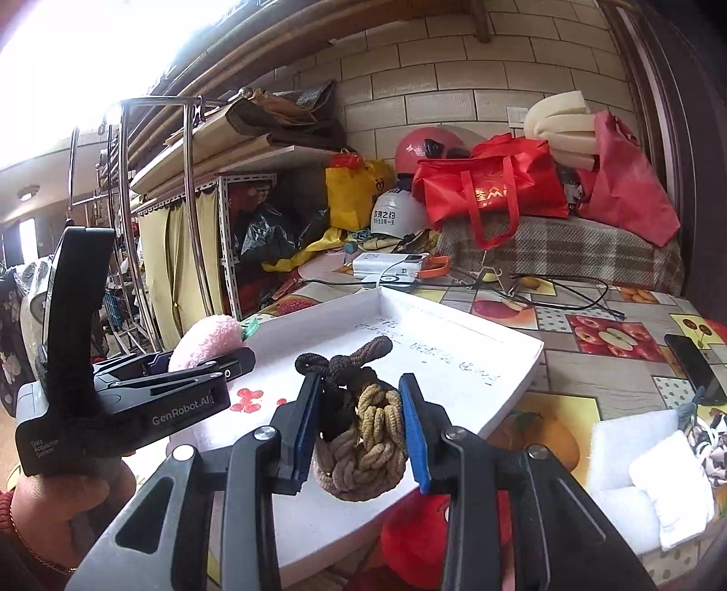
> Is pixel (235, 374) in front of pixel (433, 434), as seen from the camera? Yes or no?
No.
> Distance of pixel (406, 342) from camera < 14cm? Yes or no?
No.
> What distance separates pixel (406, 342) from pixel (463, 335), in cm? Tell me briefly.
Roughly 6.9cm.
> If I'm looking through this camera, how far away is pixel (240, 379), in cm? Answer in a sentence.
Its depth is about 27.3cm.
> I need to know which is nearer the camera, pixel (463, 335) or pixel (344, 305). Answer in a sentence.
Pixel (463, 335) is nearer the lens.
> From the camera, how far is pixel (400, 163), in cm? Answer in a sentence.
The camera is 80.3cm from pixel (400, 163).
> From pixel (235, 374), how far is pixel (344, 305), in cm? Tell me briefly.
roughly 21.7cm
